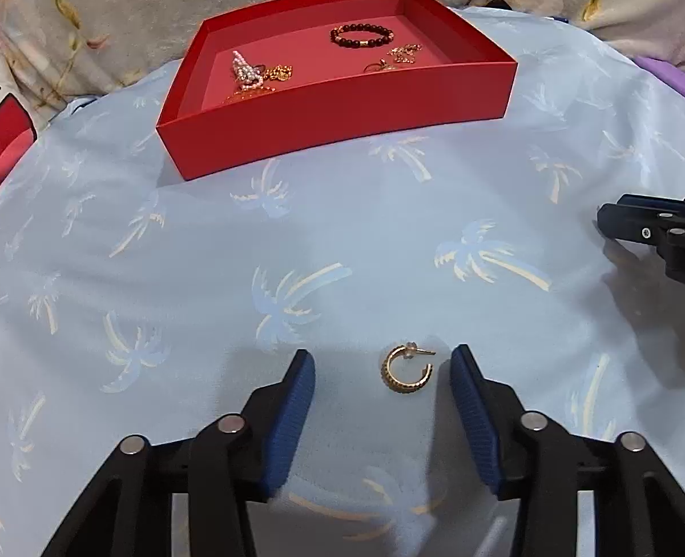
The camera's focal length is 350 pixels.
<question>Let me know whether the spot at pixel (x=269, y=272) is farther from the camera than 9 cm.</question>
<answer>yes</answer>
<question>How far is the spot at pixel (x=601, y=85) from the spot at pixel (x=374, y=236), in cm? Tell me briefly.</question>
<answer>The distance from the spot at pixel (x=601, y=85) to the spot at pixel (x=374, y=236) is 34.7 cm.</answer>
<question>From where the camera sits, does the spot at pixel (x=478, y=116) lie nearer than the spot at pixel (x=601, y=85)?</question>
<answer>yes</answer>
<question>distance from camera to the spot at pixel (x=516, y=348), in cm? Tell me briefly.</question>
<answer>The spot at pixel (x=516, y=348) lies at roughly 12.3 cm from the camera.</answer>
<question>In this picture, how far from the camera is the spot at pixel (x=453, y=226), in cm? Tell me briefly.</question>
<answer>Along the camera's viewing axis, the spot at pixel (x=453, y=226) is 16.6 cm out.</answer>
